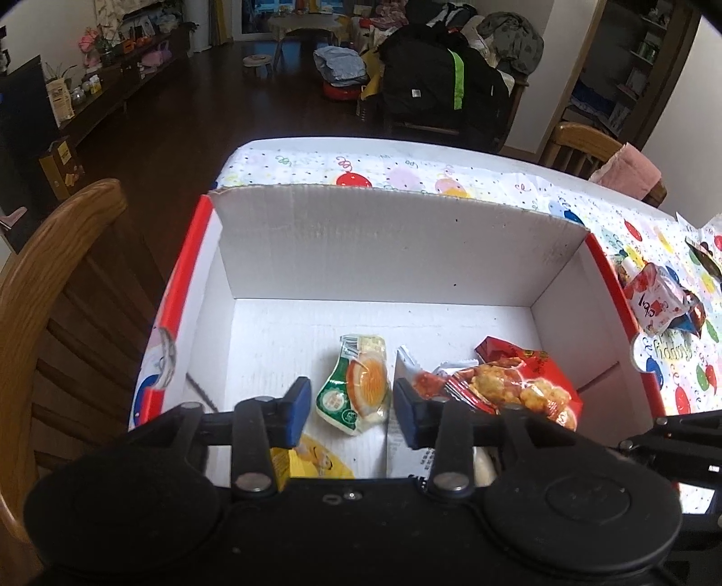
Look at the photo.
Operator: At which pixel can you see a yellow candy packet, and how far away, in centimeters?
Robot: (x=312, y=460), 17.0 cm
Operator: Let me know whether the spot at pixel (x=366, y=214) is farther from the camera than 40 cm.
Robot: No
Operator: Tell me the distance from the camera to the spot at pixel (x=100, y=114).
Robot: 156.0 cm
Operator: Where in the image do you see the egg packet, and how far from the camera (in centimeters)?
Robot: (x=359, y=388), 19.7 cm
